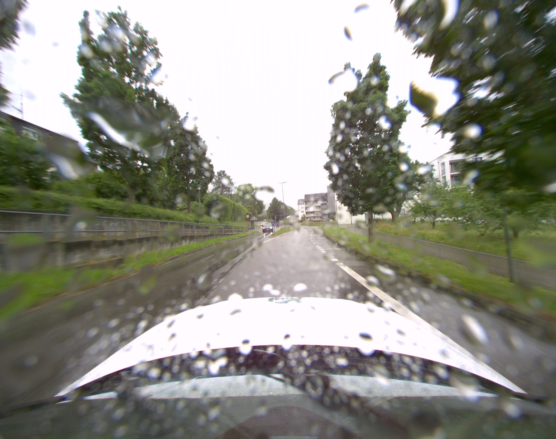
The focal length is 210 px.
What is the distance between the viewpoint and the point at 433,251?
13896mm

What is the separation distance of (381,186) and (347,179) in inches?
105

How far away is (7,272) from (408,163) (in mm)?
15751

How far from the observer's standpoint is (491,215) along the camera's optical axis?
15875 mm

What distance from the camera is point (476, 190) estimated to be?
453cm

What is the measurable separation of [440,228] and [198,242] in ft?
82.6

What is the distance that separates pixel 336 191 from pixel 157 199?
70.1 ft

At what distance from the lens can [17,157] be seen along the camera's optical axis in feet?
37.1

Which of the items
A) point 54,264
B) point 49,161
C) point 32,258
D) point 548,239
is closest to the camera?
point 32,258

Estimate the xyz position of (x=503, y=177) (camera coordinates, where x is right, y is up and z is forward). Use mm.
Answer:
(3885, 707, 3648)

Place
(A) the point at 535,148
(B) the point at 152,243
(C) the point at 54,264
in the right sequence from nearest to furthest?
(A) the point at 535,148
(C) the point at 54,264
(B) the point at 152,243

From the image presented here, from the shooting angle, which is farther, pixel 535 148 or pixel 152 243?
pixel 152 243

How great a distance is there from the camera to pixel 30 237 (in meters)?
7.43

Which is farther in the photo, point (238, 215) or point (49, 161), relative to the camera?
point (238, 215)

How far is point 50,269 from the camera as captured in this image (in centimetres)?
615

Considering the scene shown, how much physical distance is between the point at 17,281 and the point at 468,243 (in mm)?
23139

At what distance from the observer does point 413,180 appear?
102 ft

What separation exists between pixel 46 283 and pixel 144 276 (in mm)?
2851

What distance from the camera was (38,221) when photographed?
302 inches

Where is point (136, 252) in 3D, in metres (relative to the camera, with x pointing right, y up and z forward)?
(-6.65, -1.54, 9.53)

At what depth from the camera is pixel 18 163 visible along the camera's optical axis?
11.5 m

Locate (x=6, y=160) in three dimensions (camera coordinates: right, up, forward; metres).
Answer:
(-14.52, 3.03, 10.97)

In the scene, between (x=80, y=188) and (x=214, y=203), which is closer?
(x=80, y=188)
